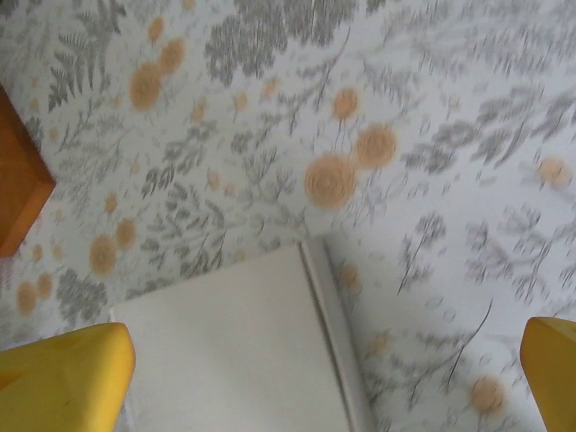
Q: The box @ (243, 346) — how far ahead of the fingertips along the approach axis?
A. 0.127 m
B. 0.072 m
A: A.
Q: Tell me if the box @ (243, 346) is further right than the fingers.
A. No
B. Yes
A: A.
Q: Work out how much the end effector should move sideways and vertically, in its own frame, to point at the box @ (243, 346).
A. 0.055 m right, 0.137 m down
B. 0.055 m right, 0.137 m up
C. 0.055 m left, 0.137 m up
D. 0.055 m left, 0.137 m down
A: D.
